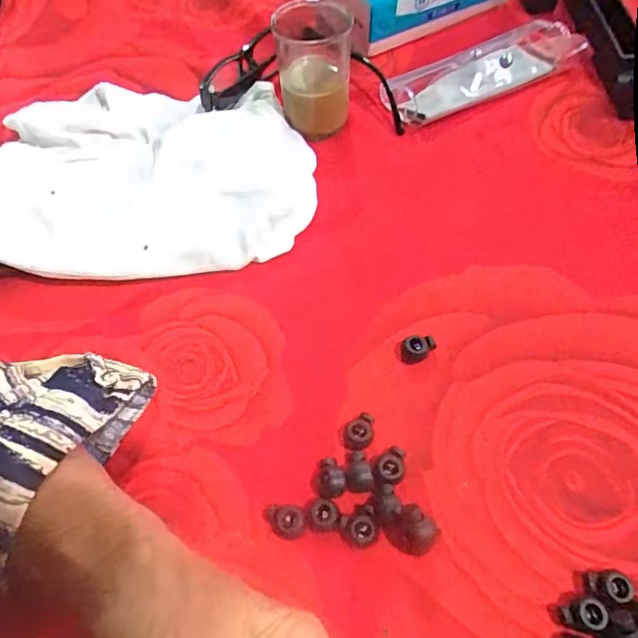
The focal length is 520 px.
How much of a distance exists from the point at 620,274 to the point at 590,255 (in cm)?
2.1

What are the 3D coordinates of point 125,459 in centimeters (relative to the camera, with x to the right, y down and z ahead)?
(-10.3, 7.4, 27.4)

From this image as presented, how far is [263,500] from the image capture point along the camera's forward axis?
260 millimetres

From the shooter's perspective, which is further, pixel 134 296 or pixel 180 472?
pixel 134 296

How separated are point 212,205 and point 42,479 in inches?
7.24

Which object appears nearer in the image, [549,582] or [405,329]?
[549,582]

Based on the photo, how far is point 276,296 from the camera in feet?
1.053

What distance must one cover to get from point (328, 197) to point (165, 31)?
10.26 inches

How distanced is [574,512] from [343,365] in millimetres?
136

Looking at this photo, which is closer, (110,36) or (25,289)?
(25,289)

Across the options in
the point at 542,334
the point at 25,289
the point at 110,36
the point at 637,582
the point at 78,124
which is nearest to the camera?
the point at 637,582

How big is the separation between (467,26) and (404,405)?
35.8cm

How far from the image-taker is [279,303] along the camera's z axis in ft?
1.044

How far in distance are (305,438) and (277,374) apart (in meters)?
0.041

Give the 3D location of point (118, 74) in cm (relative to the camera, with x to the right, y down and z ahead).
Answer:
(-17.5, -21.3, 44.9)

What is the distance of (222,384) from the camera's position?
29.5 centimetres

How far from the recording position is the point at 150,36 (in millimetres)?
467

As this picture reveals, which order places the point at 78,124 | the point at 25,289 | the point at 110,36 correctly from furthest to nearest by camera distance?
the point at 110,36 > the point at 78,124 > the point at 25,289

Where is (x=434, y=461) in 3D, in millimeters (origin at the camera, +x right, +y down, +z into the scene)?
(60, 73, 267)

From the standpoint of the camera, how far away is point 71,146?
1.194 ft

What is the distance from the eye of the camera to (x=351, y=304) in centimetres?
31.6

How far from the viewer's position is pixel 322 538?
0.821ft

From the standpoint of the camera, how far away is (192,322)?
1.036ft
